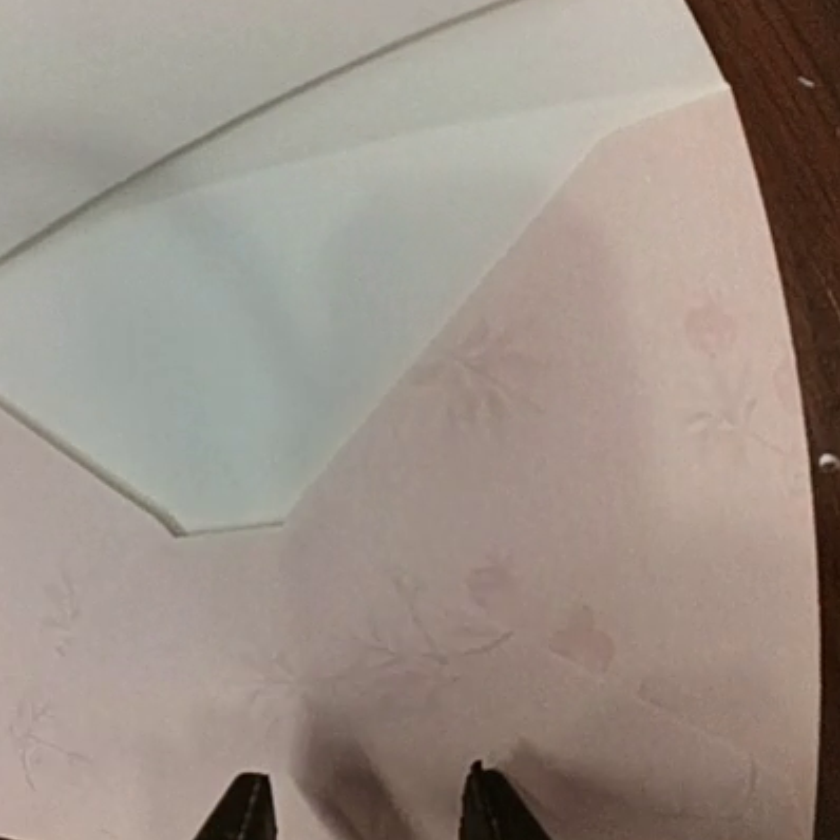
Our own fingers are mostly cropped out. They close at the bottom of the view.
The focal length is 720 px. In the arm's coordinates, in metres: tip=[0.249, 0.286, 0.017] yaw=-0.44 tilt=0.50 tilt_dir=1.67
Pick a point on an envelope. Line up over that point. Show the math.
Envelope: pixel (361, 461)
Going straight down, the gripper lands at: (379, 787)
Error right in the image ≈ -0.002 m
Error up in the image ≈ 0.050 m
Image right, in the arm's axes = (cos(yaw), sin(yaw)) = (cos(-0.44), sin(-0.44)) = (0.905, -0.426)
Image up, in the arm's axes = (-sin(yaw), cos(yaw)) = (0.426, 0.905)
Move = error right * image right + error up * image up = -0.002 * (0.905, -0.426) + 0.050 * (0.426, 0.905) = (0.019, 0.046) m
New position = tip + move = (0.249, 0.286) + (0.019, 0.046) = (0.268, 0.332) m
Distance to move = sqrt(0.019^2 + 0.046^2) = 0.050 m
Lined up before the move (within 0.02 m)? 0.050 >= 0.02, so no
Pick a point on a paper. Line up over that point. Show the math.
Paper: pixel (545, 575)
Going straight down, the gripper lands at: (379, 787)
Error right in the image ≈ 0.023 m
Error up in the image ≈ 0.034 m
Image right, in the arm's axes = (cos(yaw), sin(yaw)) = (cos(-0.44), sin(-0.44)) = (0.905, -0.426)
Image up, in the arm's axes = (-sin(yaw), cos(yaw)) = (0.426, 0.905)
Move = error right * image right + error up * image up = 0.023 * (0.905, -0.426) + 0.034 * (0.426, 0.905) = (0.035, 0.021) m
New position = tip + move = (0.249, 0.286) + (0.035, 0.021) = (0.284, 0.307) m
Distance to move = sqrt(0.035^2 + 0.021^2) = 0.041 m
Lined up before the move (within 0.02 m)? 0.041 >= 0.02, so no
